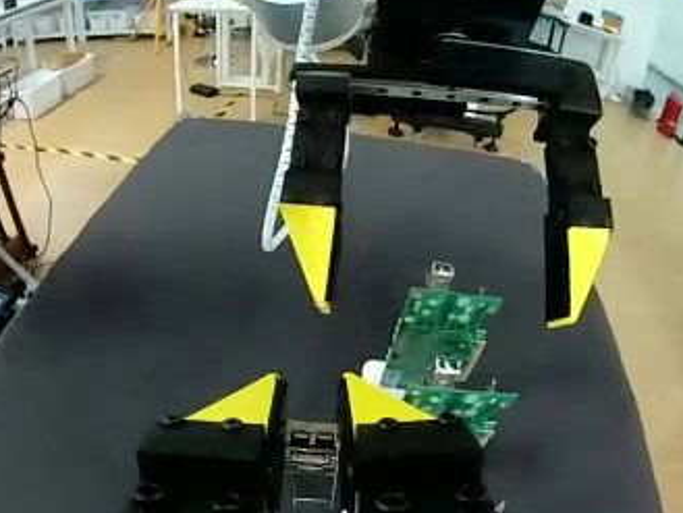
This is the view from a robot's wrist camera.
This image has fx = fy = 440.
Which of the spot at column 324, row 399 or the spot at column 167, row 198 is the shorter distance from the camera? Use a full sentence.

Comparing the spot at column 324, row 399 with the spot at column 167, row 198, the nearer to the camera is the spot at column 324, row 399.

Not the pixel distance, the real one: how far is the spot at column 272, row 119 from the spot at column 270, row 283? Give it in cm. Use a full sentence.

distance from the spot at column 272, row 119 to the spot at column 270, row 283 is roughly 225.0 centimeters

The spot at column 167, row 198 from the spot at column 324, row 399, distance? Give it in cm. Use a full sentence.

The distance separating the spot at column 167, row 198 and the spot at column 324, row 399 is roughly 36.3 centimeters.

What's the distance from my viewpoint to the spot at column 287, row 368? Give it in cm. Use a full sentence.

The estimated depth of the spot at column 287, row 368 from the camera is 39.6 centimeters.

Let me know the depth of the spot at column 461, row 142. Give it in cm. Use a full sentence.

The distance from the camera to the spot at column 461, row 142 is 254.0 centimeters.

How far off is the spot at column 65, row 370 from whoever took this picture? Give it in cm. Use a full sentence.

The camera sees the spot at column 65, row 370 at a depth of 35.0 centimeters.

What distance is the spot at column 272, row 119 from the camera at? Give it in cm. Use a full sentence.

The camera sees the spot at column 272, row 119 at a depth of 253.3 centimeters.

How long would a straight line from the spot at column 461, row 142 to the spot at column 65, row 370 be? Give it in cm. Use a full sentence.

The real-world distance between the spot at column 461, row 142 and the spot at column 65, row 370 is approximately 253.5 centimeters.

